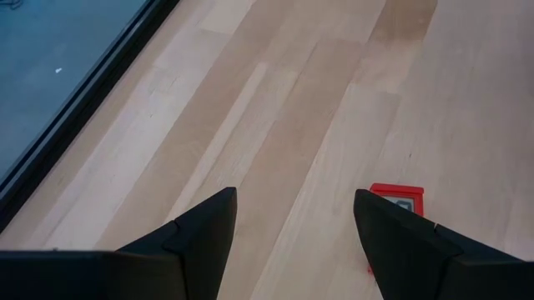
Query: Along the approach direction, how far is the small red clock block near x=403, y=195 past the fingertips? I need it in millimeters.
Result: 74 mm
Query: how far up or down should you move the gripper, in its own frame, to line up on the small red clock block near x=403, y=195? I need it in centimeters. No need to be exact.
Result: Down by 4 cm
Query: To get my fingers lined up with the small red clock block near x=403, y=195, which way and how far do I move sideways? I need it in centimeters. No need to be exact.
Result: Right by 9 cm
